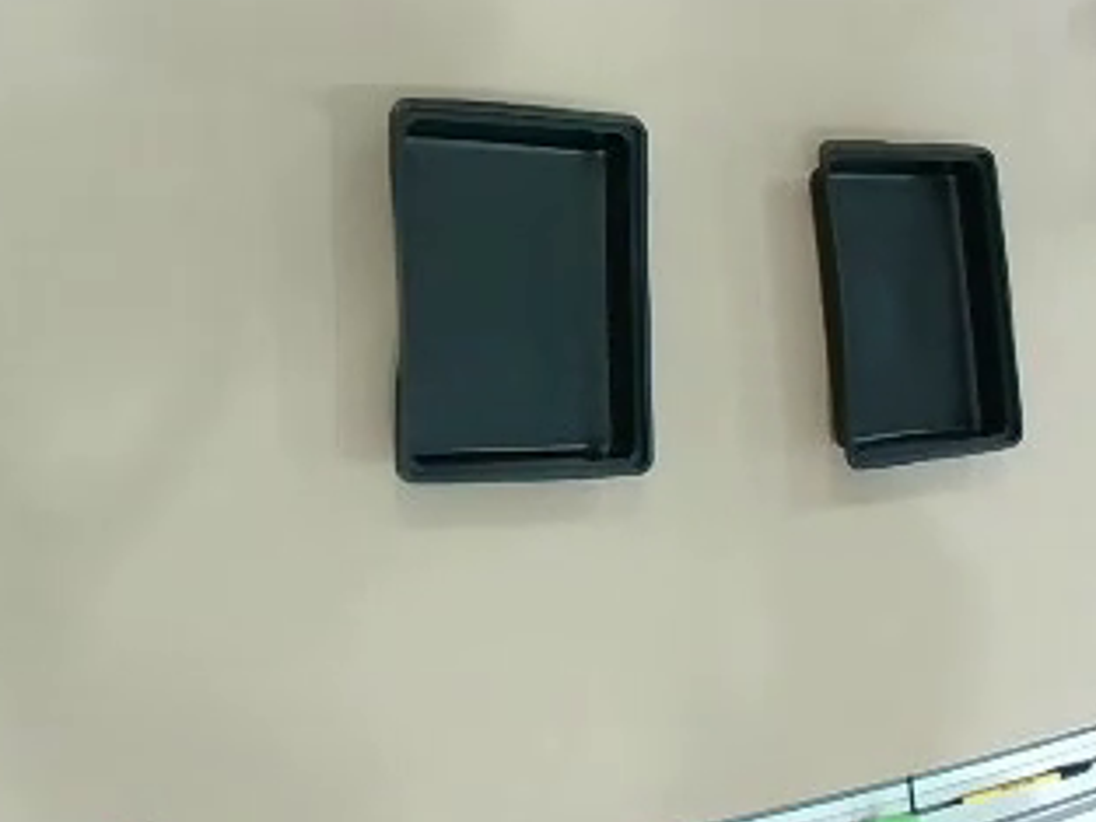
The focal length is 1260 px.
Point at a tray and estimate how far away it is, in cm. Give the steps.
Location: (519, 204)
Edge pixels: (516, 107), (525, 478)
Size in pixels = sqrt((525 - 516)^2 + (478 - 107)^2) = 371 px
True size ≈ 19.1 cm
Distance from the camera = focal length * true size / size in pixels = 1260 * 19.1 / 371 = 64.9 cm
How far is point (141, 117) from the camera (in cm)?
58.4
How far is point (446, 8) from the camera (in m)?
0.639
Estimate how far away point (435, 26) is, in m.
0.637
